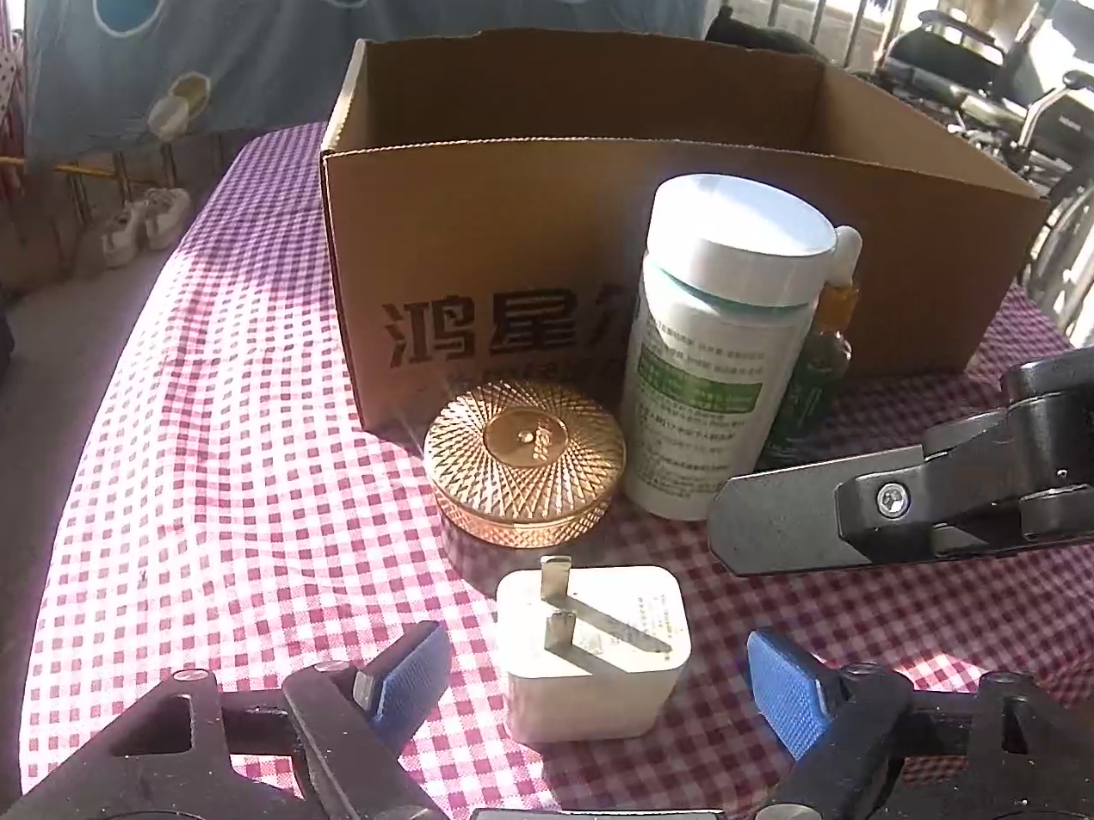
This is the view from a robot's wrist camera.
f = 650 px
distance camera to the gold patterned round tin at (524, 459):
6.7 inches
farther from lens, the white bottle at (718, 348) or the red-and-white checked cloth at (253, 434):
the red-and-white checked cloth
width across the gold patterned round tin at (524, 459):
2.1 inches
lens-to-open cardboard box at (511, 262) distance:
7.5 inches
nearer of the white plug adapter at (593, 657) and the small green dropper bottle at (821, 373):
the white plug adapter
